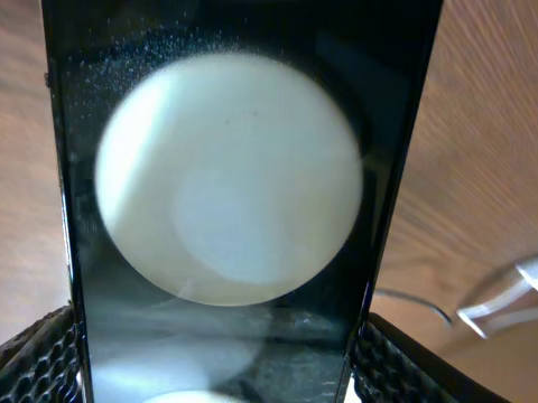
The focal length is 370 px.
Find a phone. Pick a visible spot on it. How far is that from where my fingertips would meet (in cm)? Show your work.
Where the fingertips would meet: at (219, 330), depth ~ 9.5 cm
Phone: at (179, 341), depth ~ 9.3 cm
Forward = object depth - fingertip depth = 9.3 - 9.5 = -0.2 cm
Right of the fingertips ~ -1.0 cm
Down from the fingertips ~ 0.2 cm
Distance = sqrt(forward**2 + right**2 + down**2) = sqrt((-0.2)**2 + (-1.0)**2 + 0.2**2) = 1.0 cm
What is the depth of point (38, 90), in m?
0.122
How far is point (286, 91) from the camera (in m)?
0.070
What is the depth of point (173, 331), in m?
0.092
